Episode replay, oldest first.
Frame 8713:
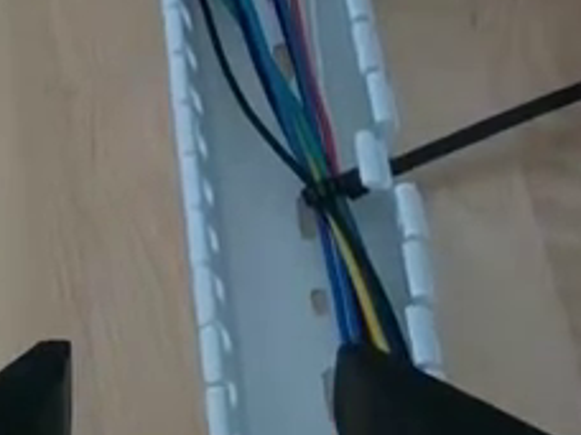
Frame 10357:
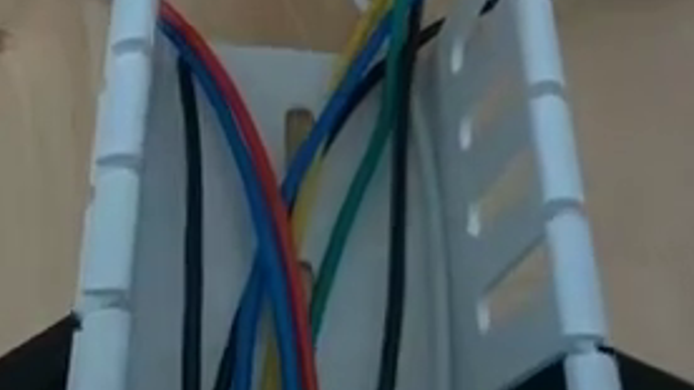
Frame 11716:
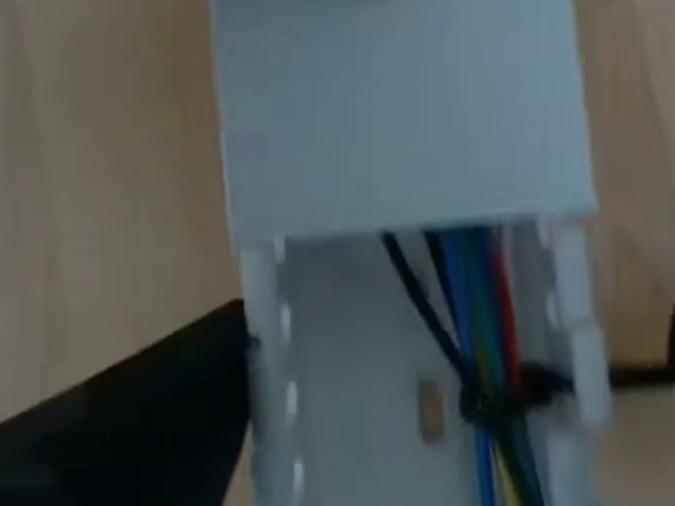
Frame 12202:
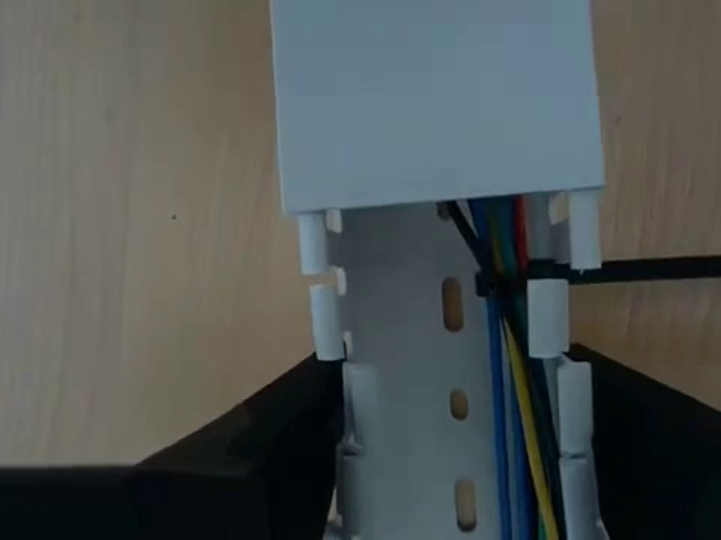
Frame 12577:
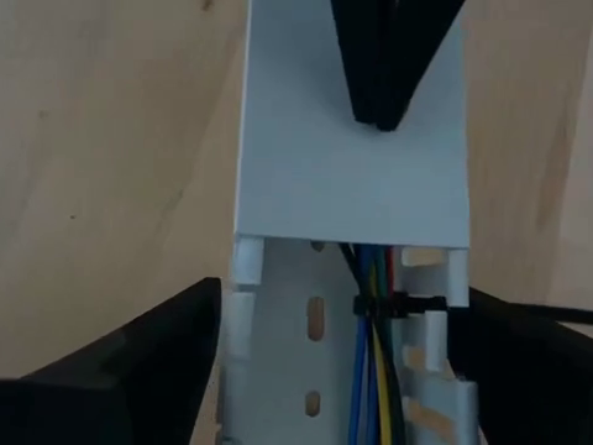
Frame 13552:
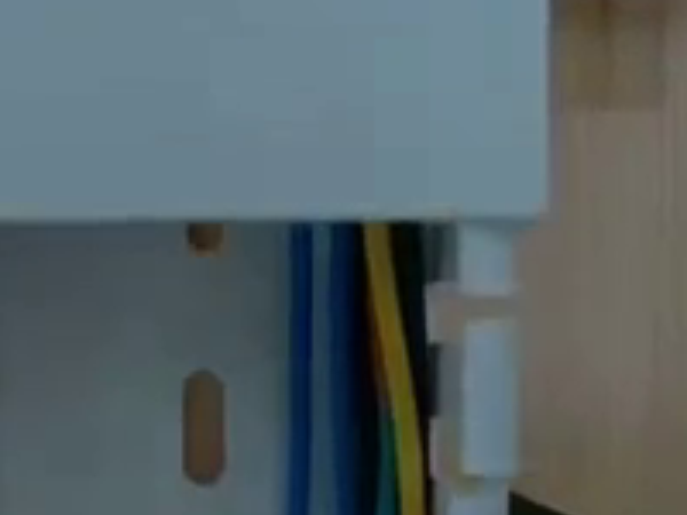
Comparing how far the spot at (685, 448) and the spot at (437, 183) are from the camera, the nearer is the spot at (437, 183).
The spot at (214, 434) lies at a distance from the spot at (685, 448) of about 2.4 in.
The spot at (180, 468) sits 4.8 in from the camera.
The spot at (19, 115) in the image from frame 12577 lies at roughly 5.0 in from the camera.
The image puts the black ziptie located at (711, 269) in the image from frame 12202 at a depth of 4.3 in.
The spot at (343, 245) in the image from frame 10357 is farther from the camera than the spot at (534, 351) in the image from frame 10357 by 1.1 in.
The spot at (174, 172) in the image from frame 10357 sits 5.1 in from the camera.
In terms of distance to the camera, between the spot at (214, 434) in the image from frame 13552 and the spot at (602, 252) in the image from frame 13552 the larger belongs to the spot at (602, 252) in the image from frame 13552.
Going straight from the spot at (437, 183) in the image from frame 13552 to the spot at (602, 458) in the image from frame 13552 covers 2.4 in.
